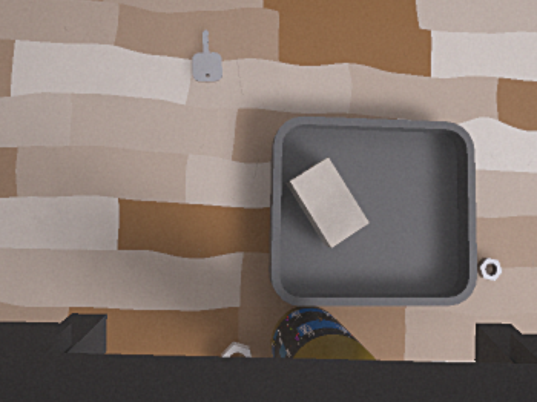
From the camera's perspective on the wrist, up or down to point at the key? up
Tool tip moves 0.7 m along its heading. Still short of the key afterwards? Write 1 for yes and 0 for no. 0
how far is the tray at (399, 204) away from the gripper tips
(Unit: m) 0.39 m
Left or right of the claw is the block? right
Relative distance to fingertips: is the point at (287, 114) or the point at (504, 316) closer? the point at (287, 114)
How far should you strafe to line up with the nut at (494, 269) in m? right 0.19 m
How far is the key laterally from where the fingertips are in m? left 0.08 m
